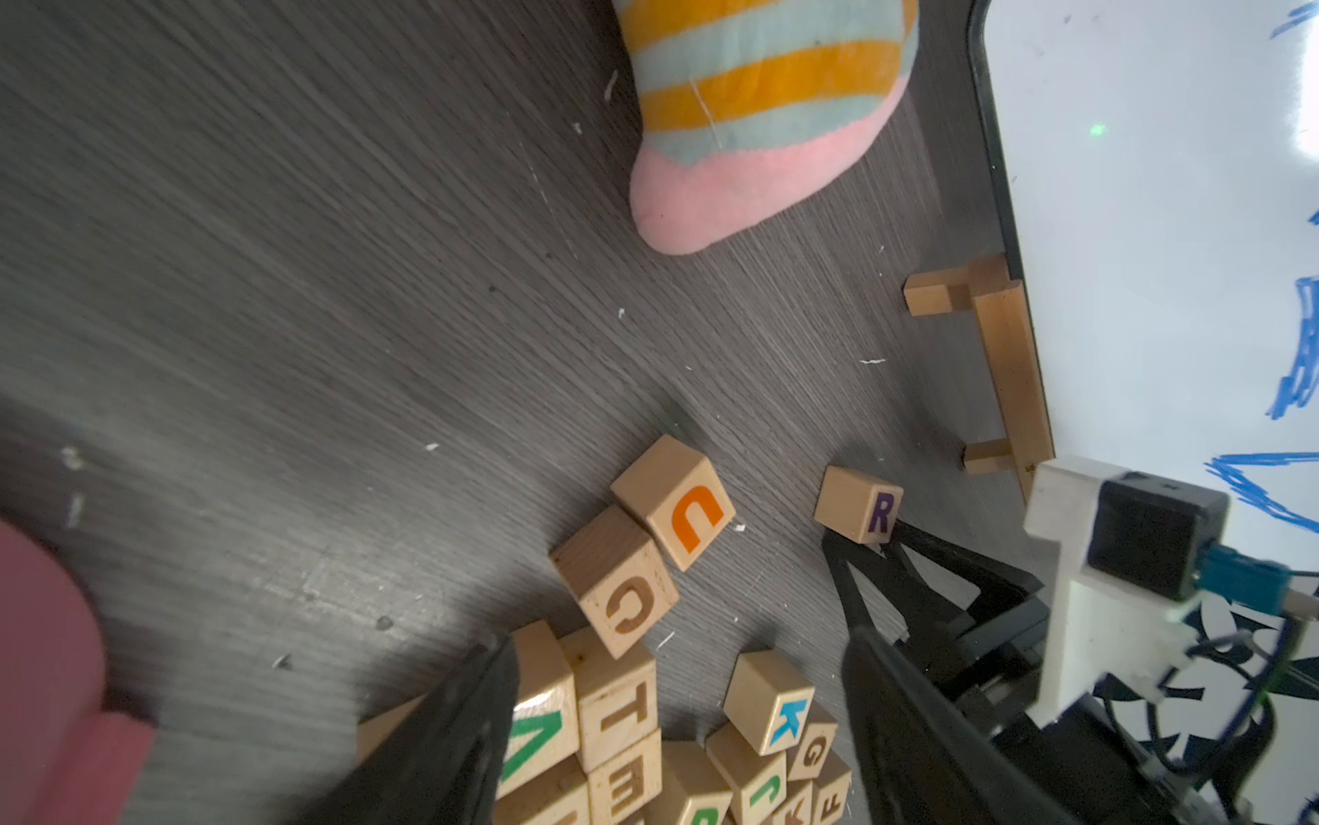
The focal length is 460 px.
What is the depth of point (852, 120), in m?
0.110
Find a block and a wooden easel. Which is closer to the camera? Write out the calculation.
Block: at (670, 491), depth ≈ 15.5 cm
Wooden easel: at (977, 287), depth ≈ 22.0 cm
Depths: 15.5 < 22.0
Answer: block
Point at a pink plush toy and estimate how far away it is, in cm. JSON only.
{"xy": [771, 84], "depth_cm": 10.3}
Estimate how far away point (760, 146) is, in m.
0.112
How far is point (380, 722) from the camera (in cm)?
13.9
